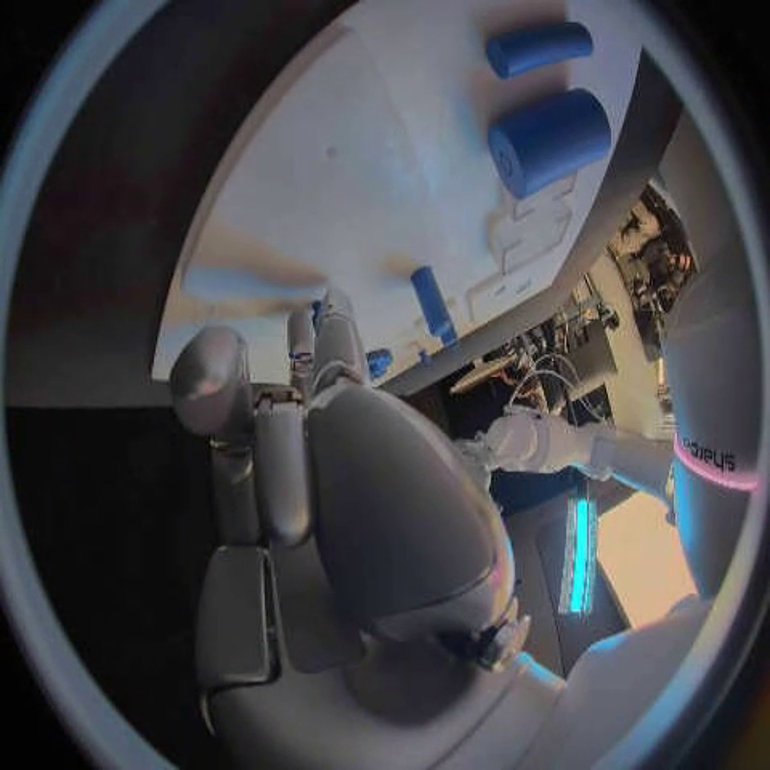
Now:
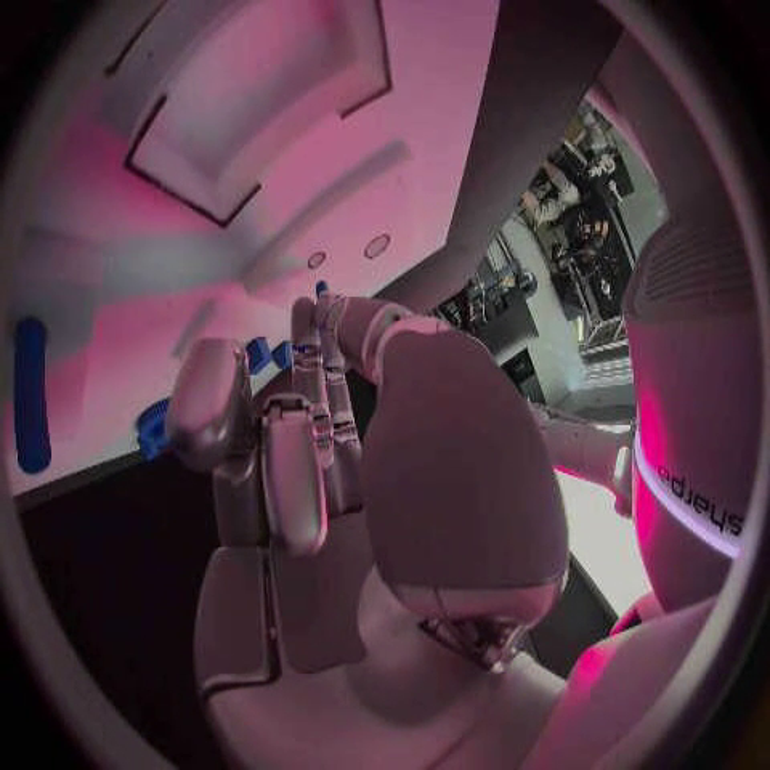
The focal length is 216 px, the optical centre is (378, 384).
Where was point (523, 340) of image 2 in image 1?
[602, 376]
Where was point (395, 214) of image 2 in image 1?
[534, 271]
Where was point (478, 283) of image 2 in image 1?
[562, 313]
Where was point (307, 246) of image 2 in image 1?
[500, 283]
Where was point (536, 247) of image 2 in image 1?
[620, 280]
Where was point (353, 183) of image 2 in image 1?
[527, 260]
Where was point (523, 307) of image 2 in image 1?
[604, 341]
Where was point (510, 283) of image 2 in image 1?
[592, 315]
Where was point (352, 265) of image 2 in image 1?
[507, 294]
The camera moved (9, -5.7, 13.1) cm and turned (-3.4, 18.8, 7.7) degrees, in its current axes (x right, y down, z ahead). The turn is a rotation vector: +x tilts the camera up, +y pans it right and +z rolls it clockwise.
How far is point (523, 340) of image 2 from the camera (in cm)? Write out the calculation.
In image 1: (602, 376)
Lens distortion: too large to triangulate
Depth by eye: about 131.1 cm
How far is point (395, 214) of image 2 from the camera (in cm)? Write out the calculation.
In image 1: (534, 271)
Lens distortion: too large to triangulate
Depth by eye: about 13.0 cm
